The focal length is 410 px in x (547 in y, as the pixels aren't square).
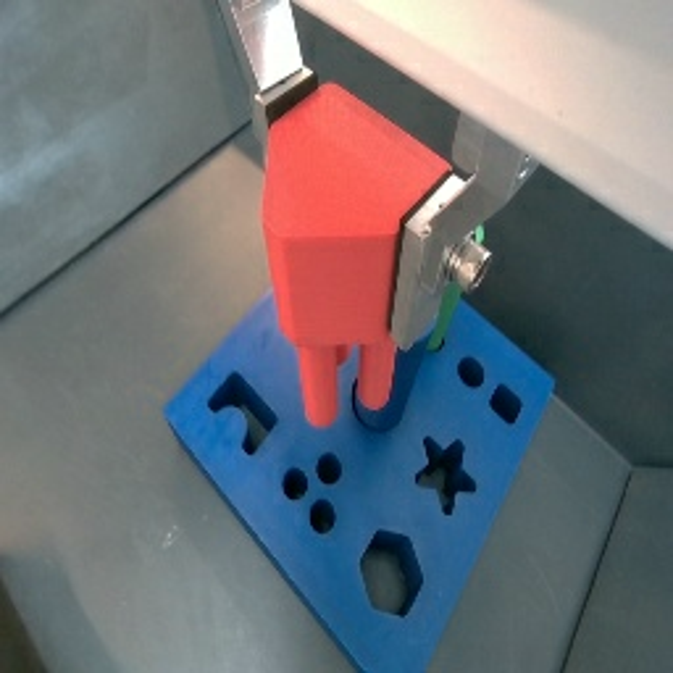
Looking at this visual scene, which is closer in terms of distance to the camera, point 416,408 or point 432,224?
point 432,224

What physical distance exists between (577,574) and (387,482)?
0.570ft

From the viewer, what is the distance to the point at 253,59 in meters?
0.127

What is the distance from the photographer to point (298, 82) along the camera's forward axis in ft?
0.441

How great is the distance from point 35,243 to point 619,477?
1.905 ft

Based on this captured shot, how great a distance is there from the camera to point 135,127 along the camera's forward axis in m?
0.455

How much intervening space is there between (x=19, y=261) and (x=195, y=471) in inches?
9.61

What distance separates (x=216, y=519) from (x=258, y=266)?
19.9 cm

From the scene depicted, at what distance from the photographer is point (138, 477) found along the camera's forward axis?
34.5 cm

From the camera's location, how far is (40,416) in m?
0.361

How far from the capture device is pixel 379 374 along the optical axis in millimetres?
172

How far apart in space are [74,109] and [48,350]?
192mm

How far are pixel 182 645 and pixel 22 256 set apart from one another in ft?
1.047

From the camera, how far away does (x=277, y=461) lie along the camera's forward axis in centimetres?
30.5

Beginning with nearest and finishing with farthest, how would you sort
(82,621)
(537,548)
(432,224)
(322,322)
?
(432,224)
(322,322)
(82,621)
(537,548)

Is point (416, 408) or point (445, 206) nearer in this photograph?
point (445, 206)

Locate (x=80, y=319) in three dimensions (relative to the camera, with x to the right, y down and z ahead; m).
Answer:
(-0.246, -0.013, 0.403)

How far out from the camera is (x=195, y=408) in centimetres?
31.9

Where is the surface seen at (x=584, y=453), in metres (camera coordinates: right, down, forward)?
(0.235, 0.080, 0.373)

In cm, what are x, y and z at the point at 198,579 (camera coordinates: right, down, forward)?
(-10.1, 14.2, 31.6)

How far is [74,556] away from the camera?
1.044ft

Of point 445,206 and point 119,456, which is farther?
point 119,456

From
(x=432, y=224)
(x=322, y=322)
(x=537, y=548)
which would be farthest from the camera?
(x=537, y=548)
